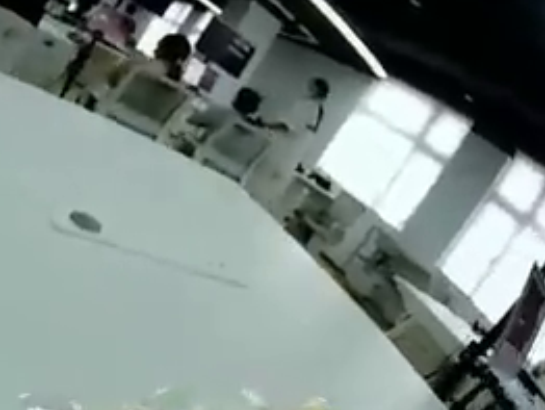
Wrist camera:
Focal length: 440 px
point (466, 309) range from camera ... 452.2 centimetres
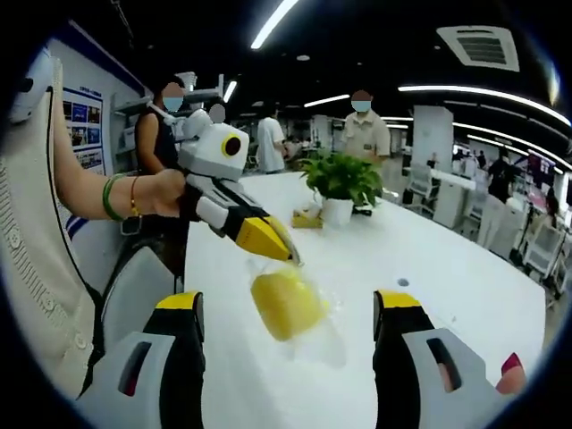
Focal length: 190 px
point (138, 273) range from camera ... 33.2 centimetres
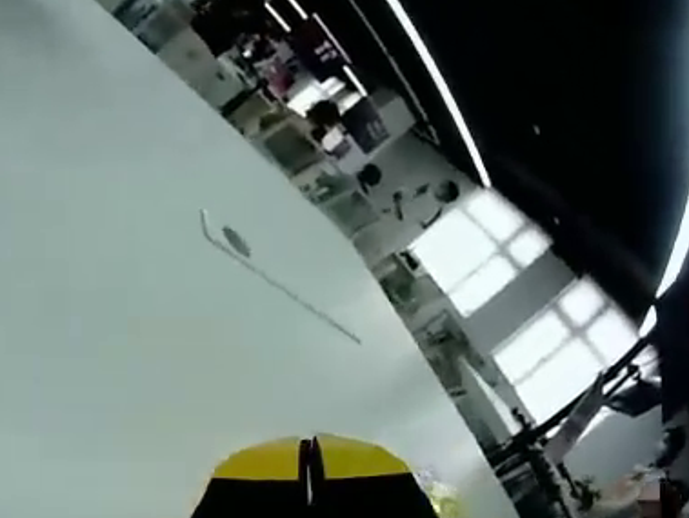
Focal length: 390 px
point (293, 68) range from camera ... 336.9 centimetres
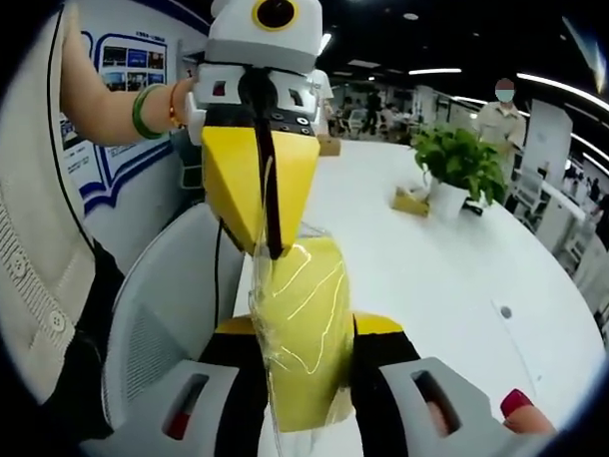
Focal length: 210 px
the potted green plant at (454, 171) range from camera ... 51.8 centimetres
